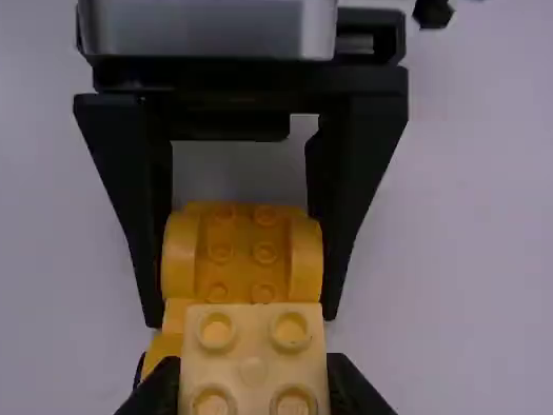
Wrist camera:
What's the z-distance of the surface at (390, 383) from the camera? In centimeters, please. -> 15.2cm.
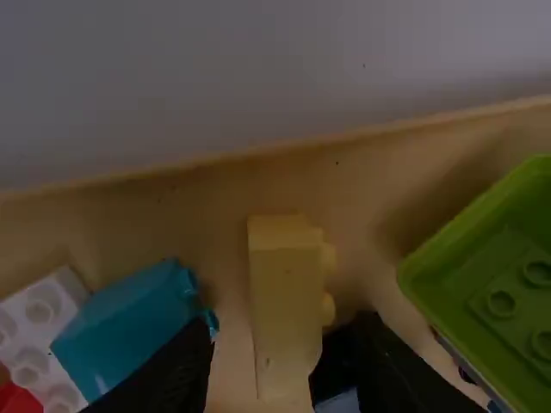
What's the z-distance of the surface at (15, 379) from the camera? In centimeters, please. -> 10.9cm.
